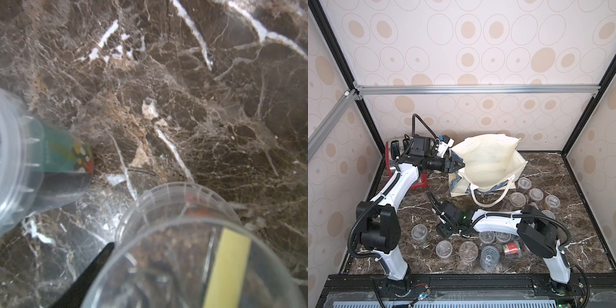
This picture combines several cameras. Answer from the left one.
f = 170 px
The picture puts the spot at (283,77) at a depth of 112 mm.
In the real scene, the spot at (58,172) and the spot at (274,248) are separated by 139 mm, point to point.
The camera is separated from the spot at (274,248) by 103 mm.
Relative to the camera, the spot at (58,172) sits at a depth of 103 mm.
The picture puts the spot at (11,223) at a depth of 86 mm.
